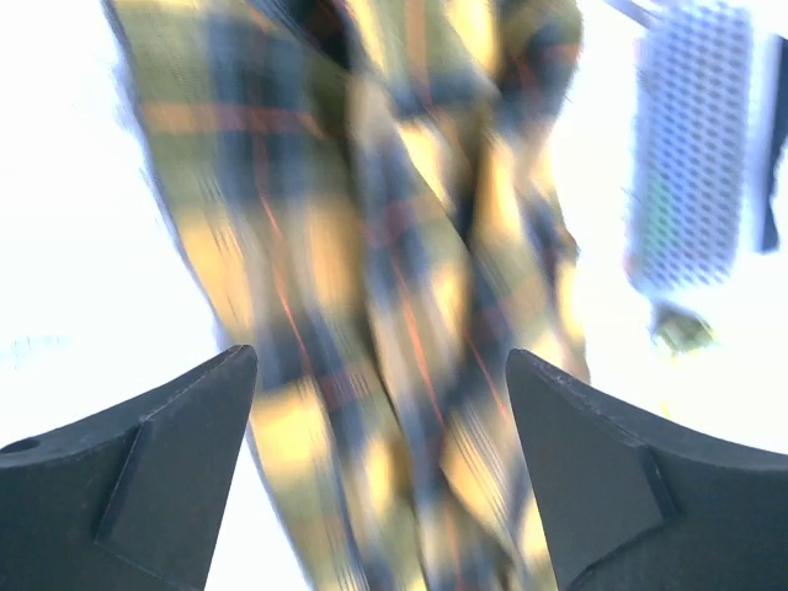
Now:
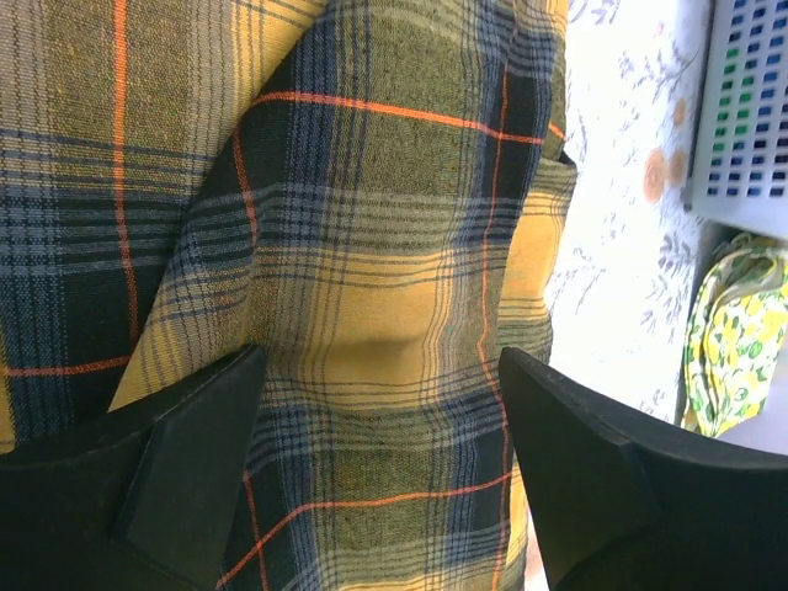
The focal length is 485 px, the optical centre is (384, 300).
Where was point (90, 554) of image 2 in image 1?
on the gripper
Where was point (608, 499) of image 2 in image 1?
on the gripper
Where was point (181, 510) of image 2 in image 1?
on the gripper
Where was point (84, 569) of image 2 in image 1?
on the gripper
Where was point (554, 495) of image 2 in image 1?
on the gripper
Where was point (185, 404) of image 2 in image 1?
on the gripper
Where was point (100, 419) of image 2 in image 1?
on the gripper
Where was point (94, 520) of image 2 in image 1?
on the gripper
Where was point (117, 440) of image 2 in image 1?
on the gripper
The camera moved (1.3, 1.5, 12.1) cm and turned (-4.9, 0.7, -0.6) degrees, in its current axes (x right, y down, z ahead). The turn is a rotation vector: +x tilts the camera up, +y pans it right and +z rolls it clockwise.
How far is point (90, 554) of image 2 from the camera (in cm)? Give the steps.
Match in image 1: it moves with the camera, so can't triangulate
Depth by eye ≈ 6.6 cm
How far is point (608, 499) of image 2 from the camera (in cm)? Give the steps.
Match in image 1: it moves with the camera, so can't triangulate
Depth by eye ≈ 7.8 cm
